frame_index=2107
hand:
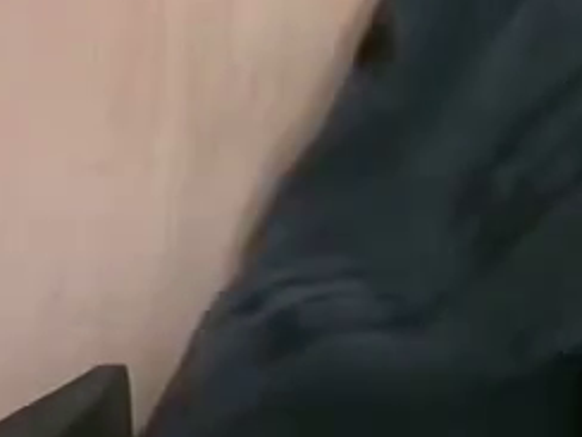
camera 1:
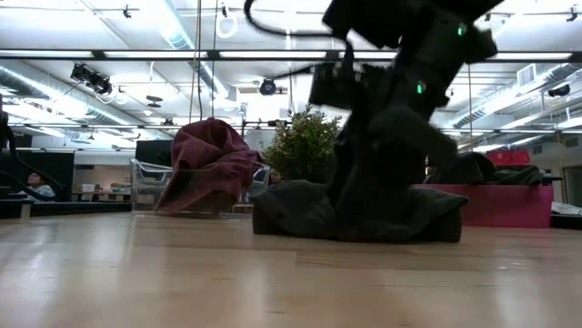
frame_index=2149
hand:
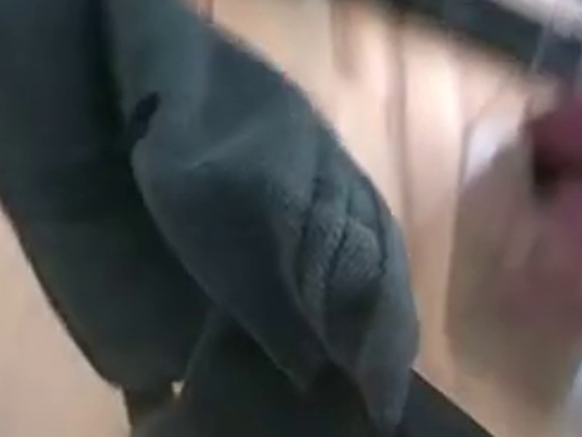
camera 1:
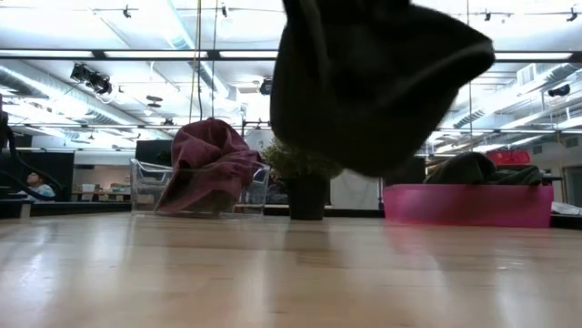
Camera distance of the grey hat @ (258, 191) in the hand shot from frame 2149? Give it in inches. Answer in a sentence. The grey hat @ (258, 191) in the hand shot from frame 2149 sits 4.5 inches from the camera.
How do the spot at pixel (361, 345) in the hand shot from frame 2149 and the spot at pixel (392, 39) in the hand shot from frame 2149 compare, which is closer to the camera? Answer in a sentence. In the depth comparison of the spot at pixel (361, 345) in the hand shot from frame 2149 and the spot at pixel (392, 39) in the hand shot from frame 2149, the closer one is the spot at pixel (361, 345) in the hand shot from frame 2149.
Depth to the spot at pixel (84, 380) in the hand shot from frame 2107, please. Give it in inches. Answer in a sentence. The distance between the lens and the spot at pixel (84, 380) in the hand shot from frame 2107 is 3.8 inches.
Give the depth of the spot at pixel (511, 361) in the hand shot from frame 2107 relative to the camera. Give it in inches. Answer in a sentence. The picture puts the spot at pixel (511, 361) in the hand shot from frame 2107 at a depth of 3.7 inches.
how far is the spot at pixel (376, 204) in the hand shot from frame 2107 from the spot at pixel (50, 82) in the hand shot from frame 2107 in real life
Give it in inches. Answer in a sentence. Measured point to point, the spot at pixel (50, 82) in the hand shot from frame 2107 and the spot at pixel (376, 204) in the hand shot from frame 2107 are 2.4 inches apart.
